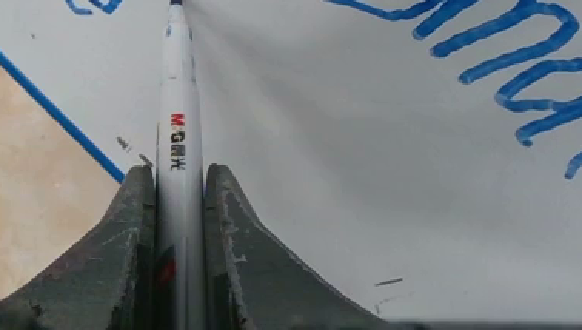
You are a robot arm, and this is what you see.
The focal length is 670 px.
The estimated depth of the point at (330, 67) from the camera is 0.17 m.
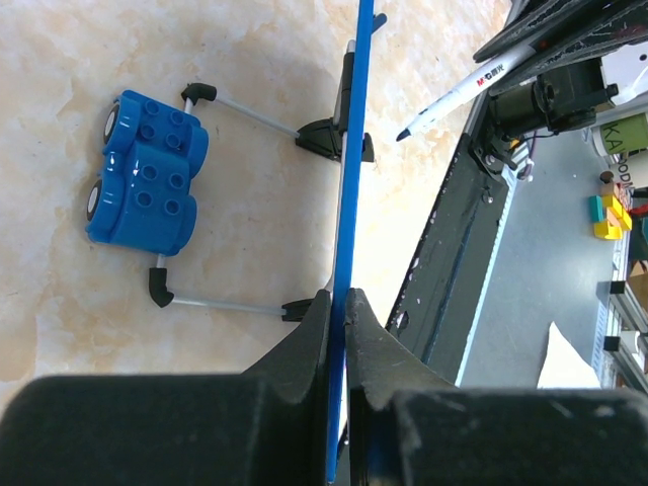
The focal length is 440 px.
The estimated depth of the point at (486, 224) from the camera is 0.55 m.
